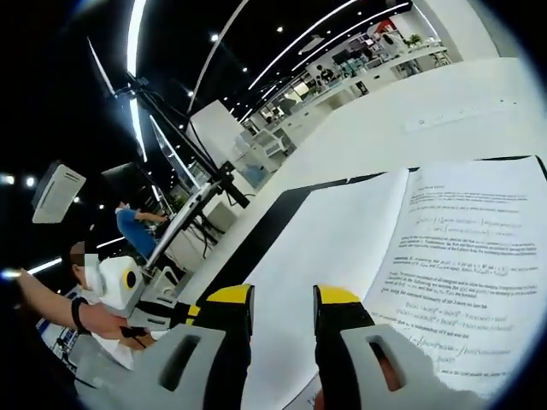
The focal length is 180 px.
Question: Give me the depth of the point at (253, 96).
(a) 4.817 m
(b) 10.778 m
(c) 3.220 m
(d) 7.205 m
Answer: a

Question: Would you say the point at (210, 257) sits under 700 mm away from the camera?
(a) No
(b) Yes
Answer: b

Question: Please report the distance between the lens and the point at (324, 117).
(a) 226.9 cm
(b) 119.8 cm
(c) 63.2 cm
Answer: a

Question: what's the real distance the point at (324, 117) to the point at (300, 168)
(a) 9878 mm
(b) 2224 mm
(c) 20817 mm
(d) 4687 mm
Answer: b

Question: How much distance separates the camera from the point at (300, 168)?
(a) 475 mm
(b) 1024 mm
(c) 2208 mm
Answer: a

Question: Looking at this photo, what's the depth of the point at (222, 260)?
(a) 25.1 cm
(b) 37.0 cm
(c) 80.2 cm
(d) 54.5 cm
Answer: b

